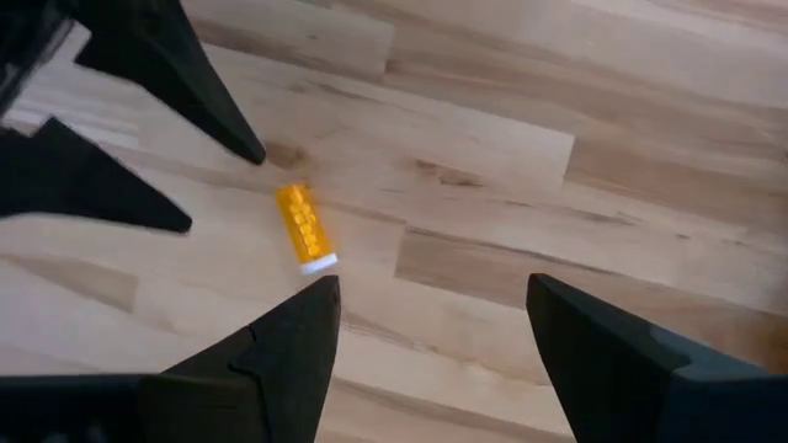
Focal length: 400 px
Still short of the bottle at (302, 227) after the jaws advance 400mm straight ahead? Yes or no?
no

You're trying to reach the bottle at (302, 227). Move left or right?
left

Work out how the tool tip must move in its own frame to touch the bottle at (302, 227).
left by 81mm, then down by 46mm, then forward by 167mm

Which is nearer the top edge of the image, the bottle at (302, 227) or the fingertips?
the bottle at (302, 227)

